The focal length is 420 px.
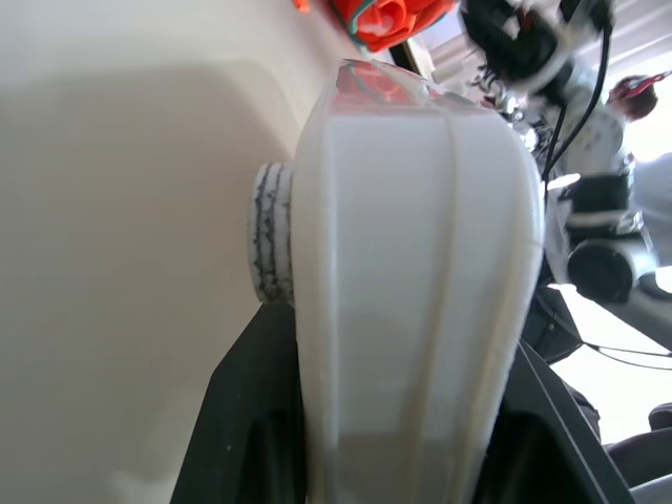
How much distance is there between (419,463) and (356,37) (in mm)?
472

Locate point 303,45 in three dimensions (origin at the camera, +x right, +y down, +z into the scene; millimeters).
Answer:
(-25, -163, 320)

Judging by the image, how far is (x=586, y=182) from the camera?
0.37 metres

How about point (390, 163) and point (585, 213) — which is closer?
point (390, 163)

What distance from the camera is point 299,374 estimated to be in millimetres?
62

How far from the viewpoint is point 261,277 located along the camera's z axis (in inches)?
2.39

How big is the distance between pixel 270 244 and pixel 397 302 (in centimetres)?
2.0

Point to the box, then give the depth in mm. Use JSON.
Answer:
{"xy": [411, 264], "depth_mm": 53}

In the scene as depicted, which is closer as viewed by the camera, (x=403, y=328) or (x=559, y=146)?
(x=403, y=328)

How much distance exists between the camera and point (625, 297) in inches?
14.41

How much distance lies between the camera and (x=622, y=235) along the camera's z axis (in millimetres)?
368

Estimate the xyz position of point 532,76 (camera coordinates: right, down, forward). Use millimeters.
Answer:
(157, -143, 328)

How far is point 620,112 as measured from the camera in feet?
1.18

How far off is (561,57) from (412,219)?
34.6cm

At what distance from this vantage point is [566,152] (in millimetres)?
369

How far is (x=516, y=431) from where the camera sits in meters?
0.06

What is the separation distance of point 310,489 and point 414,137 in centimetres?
5.3
